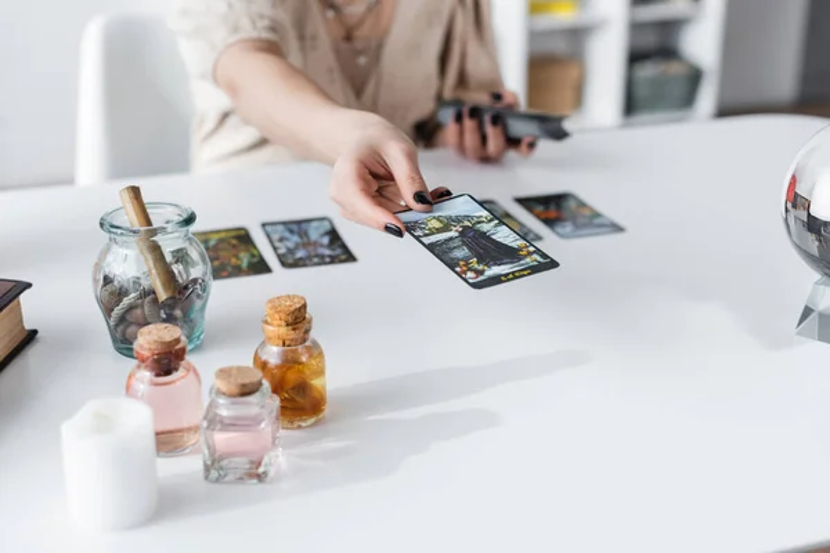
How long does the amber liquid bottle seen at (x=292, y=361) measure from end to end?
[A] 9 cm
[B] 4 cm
[A]

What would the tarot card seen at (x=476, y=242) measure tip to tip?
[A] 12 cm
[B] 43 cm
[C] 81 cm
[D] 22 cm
[A]

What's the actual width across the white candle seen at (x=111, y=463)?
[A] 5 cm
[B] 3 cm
[A]

